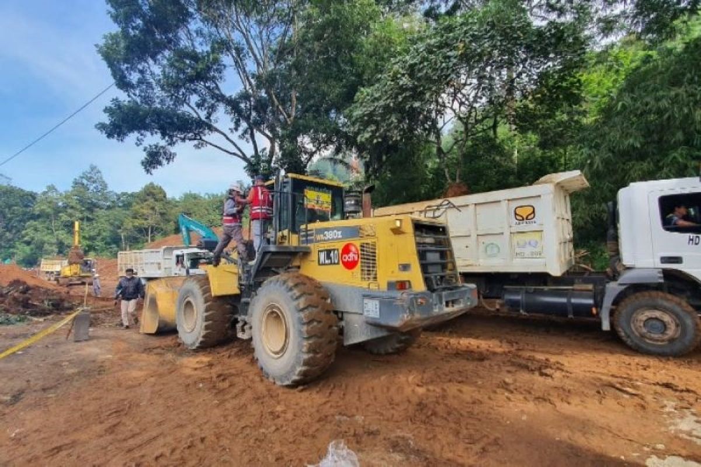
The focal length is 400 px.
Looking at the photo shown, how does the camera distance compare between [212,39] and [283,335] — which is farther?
[212,39]

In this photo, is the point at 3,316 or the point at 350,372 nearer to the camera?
the point at 350,372

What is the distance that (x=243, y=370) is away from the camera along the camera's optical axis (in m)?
5.07

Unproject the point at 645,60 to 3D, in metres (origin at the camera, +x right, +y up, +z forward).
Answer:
(6.25, 3.67, 8.49)

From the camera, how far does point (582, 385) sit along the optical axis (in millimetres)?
4344

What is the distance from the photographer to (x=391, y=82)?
9188mm

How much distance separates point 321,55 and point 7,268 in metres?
20.8

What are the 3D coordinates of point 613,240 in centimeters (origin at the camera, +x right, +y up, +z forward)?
(413, -11, 631)

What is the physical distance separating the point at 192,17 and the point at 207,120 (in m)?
3.16

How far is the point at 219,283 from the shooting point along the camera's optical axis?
19.2 feet

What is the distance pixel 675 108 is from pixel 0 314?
52.5ft

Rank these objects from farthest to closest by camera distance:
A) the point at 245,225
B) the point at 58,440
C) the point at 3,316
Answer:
the point at 3,316, the point at 245,225, the point at 58,440

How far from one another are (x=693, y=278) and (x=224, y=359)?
6428mm

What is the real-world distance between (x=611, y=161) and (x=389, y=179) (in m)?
5.66

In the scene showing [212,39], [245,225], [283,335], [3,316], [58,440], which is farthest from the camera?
[212,39]

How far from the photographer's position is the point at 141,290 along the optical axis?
30.9 ft

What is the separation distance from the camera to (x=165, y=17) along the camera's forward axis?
1229cm

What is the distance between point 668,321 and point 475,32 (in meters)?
6.54

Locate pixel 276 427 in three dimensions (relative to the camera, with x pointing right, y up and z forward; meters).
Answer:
(-0.65, -1.70, 3.52)

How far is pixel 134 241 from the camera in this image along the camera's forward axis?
47.8 m

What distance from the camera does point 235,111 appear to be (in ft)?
45.8

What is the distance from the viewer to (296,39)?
40.5ft

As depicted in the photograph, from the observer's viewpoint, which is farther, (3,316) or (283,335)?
(3,316)
